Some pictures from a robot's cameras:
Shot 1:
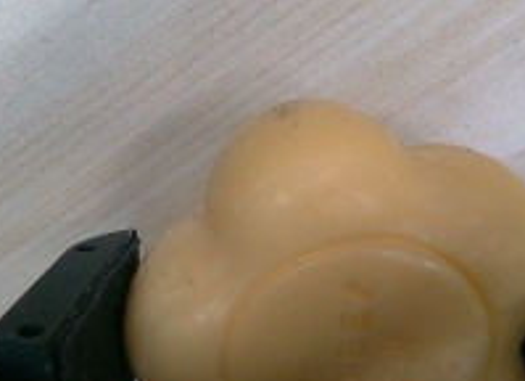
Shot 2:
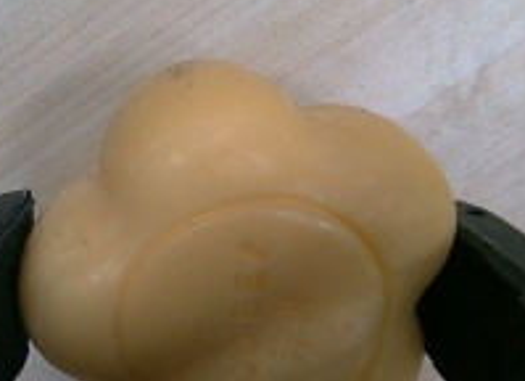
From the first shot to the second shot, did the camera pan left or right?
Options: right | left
right
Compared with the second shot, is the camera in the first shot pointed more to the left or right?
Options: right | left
left
